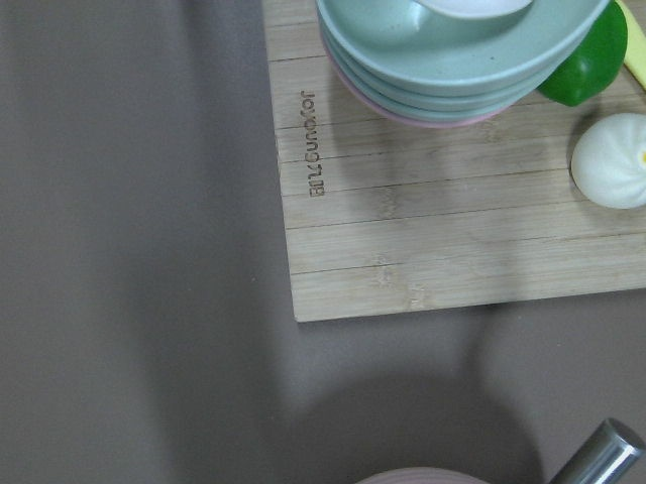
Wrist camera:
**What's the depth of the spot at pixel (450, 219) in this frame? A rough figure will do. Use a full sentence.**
Measured from the camera, the spot at pixel (450, 219) is 31 cm away.

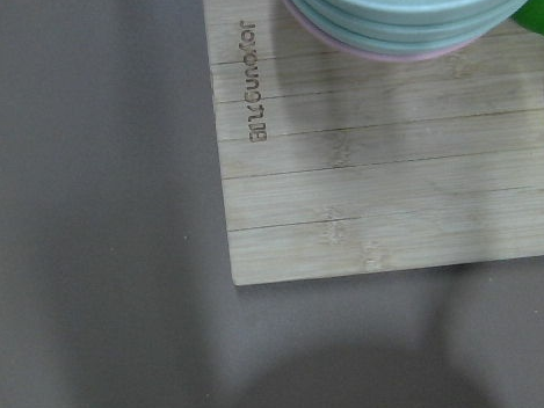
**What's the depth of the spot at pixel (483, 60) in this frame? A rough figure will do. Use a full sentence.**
Measured from the camera, the spot at pixel (483, 60) is 31 cm away.

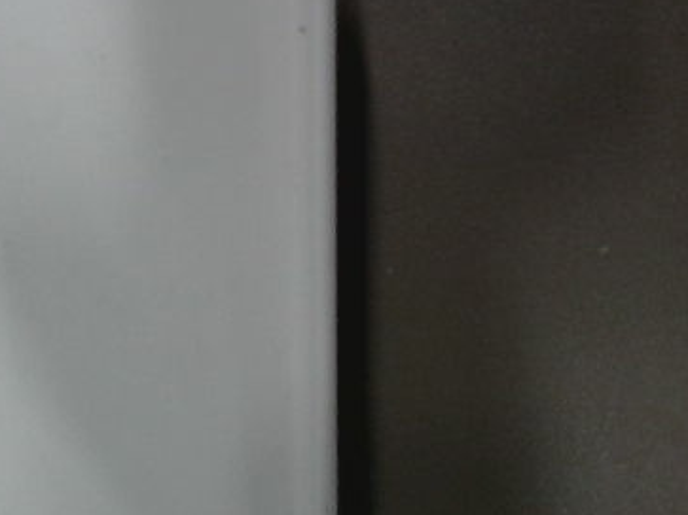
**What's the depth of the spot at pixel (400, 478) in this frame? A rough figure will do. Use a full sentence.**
Measured from the camera, the spot at pixel (400, 478) is 22 cm away.

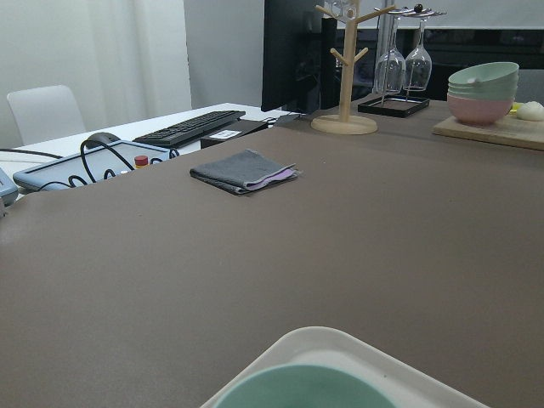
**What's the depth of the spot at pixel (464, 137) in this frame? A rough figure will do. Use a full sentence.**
Measured from the camera, the spot at pixel (464, 137) is 80 cm away.

